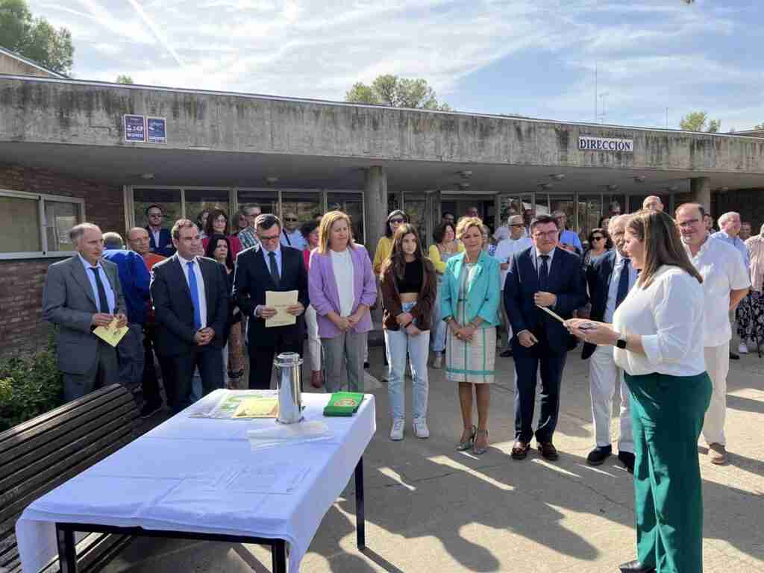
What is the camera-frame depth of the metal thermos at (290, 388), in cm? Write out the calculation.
Edge pixels: (287, 352), (289, 424)
Physical size parallel to the image plane ~ 35.0 cm
Apparent size = sqrt((289 - 287)**2 + (424 - 352)**2) = 72 px
Focal length ~ 560 px
Depth = focal length * physical size / apparent size = 560 * 35.0 / 72 = 272.2 cm
